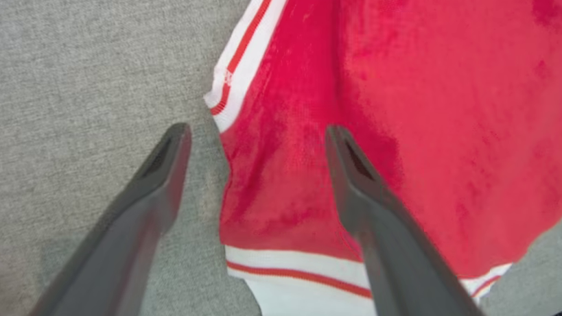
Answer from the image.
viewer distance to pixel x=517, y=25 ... 16.5 centimeters
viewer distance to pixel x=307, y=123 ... 14.7 centimeters
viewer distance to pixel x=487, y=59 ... 16.4 centimeters
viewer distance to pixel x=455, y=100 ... 16.1 centimeters
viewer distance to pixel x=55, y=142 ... 13.0 centimeters
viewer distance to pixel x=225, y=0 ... 13.7 centimeters
